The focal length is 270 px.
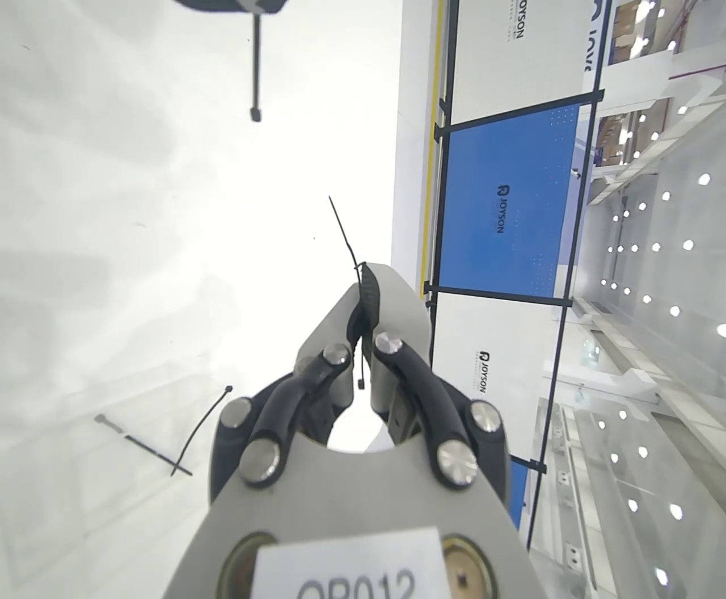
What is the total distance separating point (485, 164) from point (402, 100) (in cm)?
91.0

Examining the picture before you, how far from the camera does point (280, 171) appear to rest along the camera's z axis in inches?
11.18

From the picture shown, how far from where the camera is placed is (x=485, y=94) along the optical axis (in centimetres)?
217.8

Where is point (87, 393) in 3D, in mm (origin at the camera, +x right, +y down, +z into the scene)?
(-188, 72, 169)

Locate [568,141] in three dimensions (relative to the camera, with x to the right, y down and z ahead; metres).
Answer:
(1.493, -1.074, 1.884)

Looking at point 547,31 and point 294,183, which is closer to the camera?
point 294,183

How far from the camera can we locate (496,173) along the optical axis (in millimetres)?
2170

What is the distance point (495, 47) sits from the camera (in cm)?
209.9

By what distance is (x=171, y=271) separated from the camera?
0.672 feet

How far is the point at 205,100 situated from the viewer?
215mm

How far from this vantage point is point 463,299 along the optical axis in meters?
2.333

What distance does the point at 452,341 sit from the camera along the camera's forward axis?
237.9 cm

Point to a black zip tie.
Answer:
[341, 228]

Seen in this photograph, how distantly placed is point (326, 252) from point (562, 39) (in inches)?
108.51

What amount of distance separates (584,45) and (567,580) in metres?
6.329

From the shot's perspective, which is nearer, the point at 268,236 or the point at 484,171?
the point at 268,236

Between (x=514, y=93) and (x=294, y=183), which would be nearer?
(x=294, y=183)

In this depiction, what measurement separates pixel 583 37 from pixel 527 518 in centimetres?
362.8
